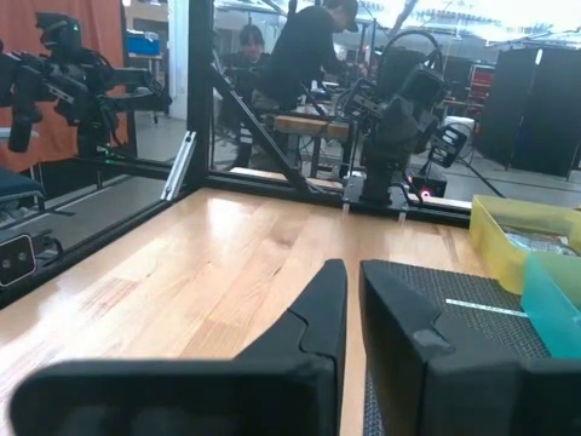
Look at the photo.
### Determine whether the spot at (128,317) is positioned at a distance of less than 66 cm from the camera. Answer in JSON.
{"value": true}

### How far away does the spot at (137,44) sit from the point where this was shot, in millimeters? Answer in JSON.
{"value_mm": 4206}

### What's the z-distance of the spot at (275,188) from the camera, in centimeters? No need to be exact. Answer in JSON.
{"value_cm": 79}

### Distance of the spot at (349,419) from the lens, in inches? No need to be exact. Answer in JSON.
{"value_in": 12}

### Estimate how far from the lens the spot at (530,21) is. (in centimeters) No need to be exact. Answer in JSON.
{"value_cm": 421}

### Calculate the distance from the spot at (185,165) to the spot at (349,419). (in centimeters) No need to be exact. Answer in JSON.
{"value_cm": 58}

